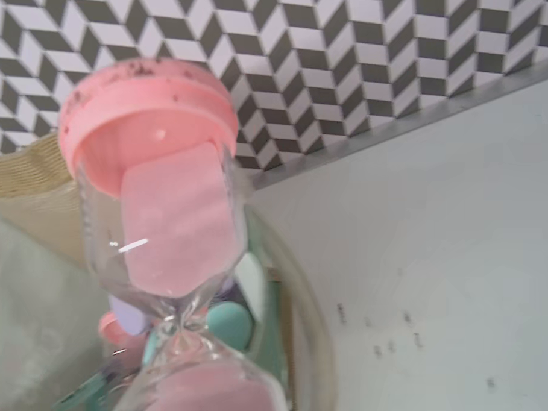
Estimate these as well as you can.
From the lens, the point at (402, 251) is about 38.5 centimetres away.
From the lens, the point at (371, 43) is about 39.1 centimetres away.
From the lens, the point at (25, 267) is about 27.3 centimetres away.
